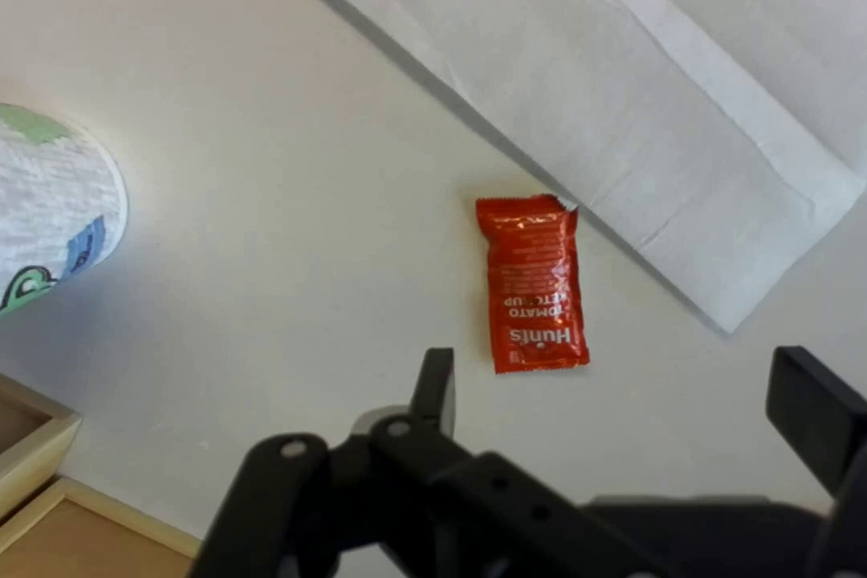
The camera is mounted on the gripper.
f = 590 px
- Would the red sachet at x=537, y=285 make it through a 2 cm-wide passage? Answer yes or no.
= No
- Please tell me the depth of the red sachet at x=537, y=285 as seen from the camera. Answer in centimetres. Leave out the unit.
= 22.2
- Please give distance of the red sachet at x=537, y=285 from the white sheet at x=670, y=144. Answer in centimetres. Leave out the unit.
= 7.0
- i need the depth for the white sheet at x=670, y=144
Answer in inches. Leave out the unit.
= 8.4
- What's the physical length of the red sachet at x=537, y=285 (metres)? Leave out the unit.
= 0.067
